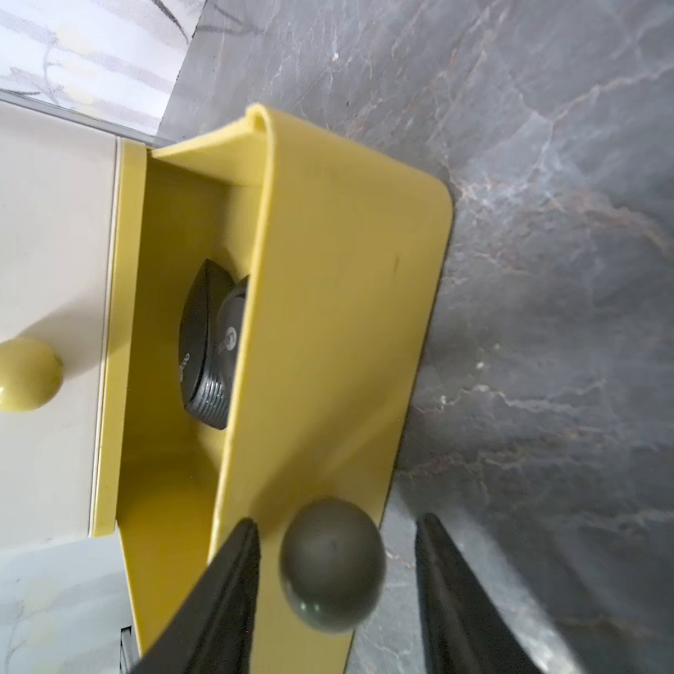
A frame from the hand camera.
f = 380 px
The physical width of the grey knob near (330,549) comes out to one inch.
